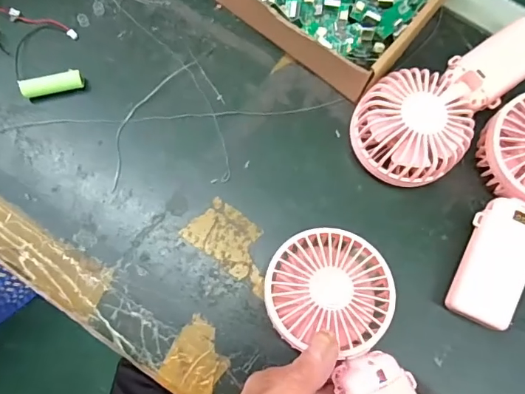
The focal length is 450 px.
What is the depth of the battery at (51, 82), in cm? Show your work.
Edges: (19, 91), (84, 78)
Real span ≈ 5.5 cm
Apparent span = sqrt((84 - 19)^2 + (91 - 78)^2) = 66 px
Distance from the camera = focal length * real span / apparent span = 450 * 5.5 / 66 = 37.5 cm
